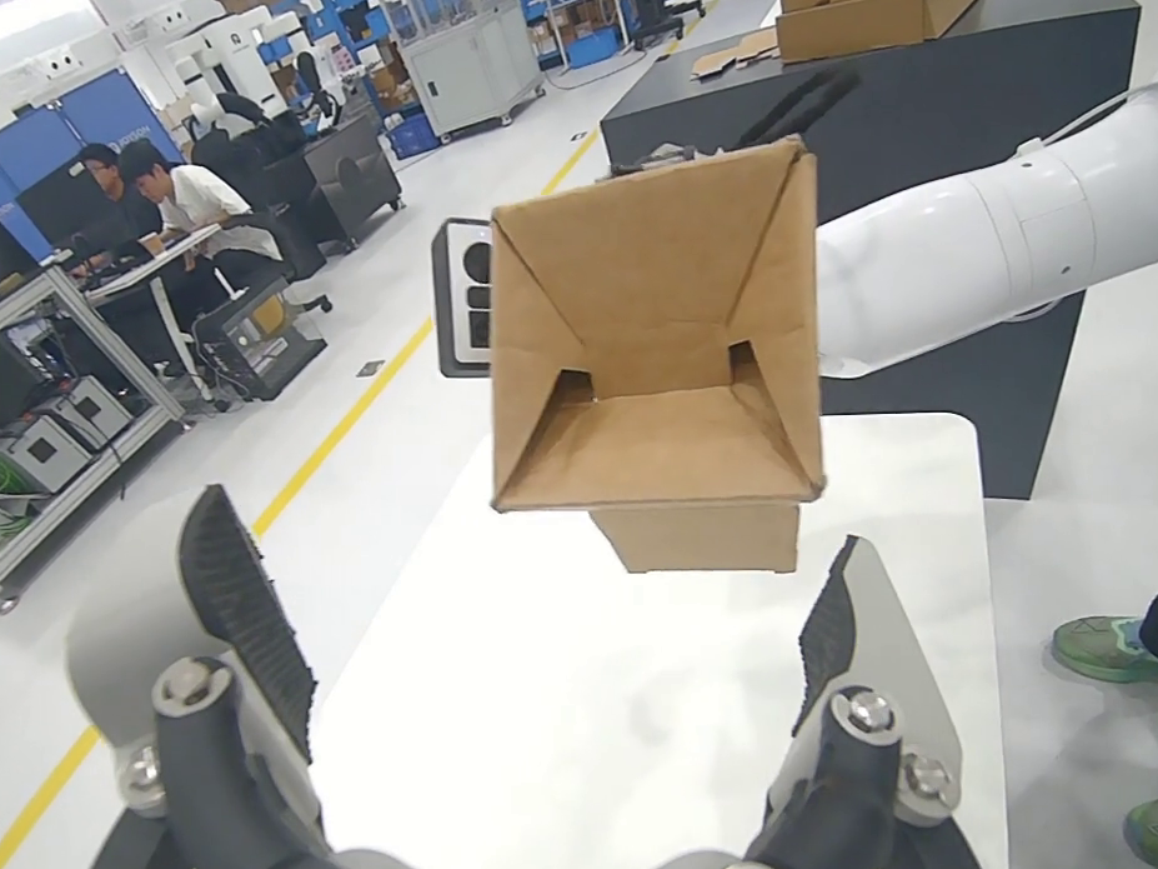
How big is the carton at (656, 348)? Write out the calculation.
True size ≈ 12.3 cm
Edge pixels: (653, 169), (660, 569)
Apparent size = √((660 − 653)² + (569 − 169)²) = 400 px
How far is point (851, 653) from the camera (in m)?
0.091
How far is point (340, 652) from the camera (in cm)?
159.8
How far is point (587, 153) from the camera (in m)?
3.831
